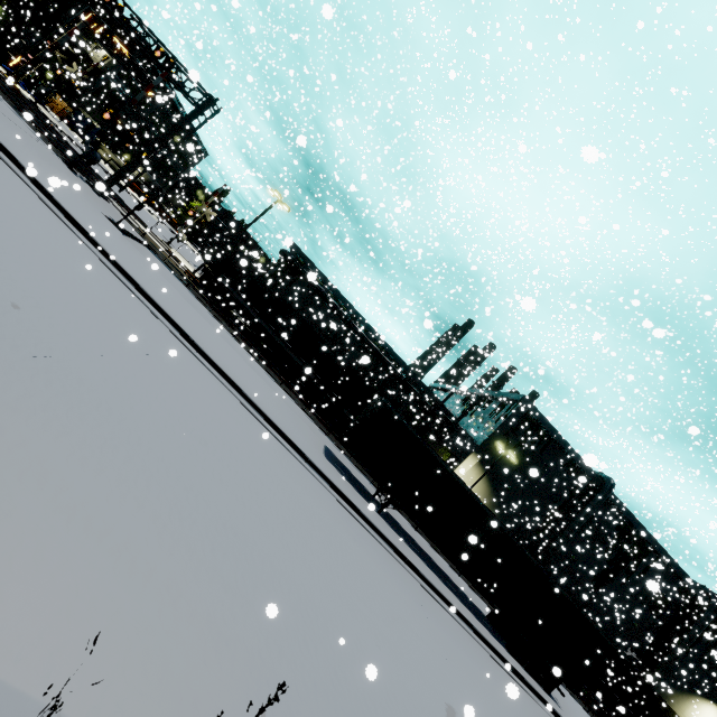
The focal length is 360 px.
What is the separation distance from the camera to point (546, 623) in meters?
16.0

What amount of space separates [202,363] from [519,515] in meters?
36.9

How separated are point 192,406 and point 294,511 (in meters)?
3.50

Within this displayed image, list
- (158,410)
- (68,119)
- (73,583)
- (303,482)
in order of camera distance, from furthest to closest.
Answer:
(68,119), (303,482), (158,410), (73,583)

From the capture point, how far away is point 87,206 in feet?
50.1

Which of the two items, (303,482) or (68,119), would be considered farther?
(68,119)

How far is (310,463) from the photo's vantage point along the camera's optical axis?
13078mm

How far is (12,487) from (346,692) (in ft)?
16.2

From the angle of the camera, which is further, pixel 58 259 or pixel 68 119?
pixel 68 119

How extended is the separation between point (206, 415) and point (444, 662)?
28.5 feet

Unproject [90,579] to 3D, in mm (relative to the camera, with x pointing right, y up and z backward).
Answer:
(-2438, -2011, -3258)

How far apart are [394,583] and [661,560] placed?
44.2m

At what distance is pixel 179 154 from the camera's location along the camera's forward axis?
65.9 m

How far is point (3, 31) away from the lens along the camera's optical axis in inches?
1150

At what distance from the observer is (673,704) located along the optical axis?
125ft

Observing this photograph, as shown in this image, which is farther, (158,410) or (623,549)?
(623,549)

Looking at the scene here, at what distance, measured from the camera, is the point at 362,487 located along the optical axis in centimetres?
1766

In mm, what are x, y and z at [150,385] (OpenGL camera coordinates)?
(-4323, -571, -7457)

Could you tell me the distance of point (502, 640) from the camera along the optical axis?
17.1 meters

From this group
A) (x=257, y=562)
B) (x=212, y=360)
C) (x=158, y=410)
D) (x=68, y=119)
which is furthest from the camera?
(x=68, y=119)

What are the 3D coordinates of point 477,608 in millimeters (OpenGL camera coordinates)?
(6058, -12714, -18203)

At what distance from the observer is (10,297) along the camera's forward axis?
18.8ft

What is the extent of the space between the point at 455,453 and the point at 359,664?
3647 cm
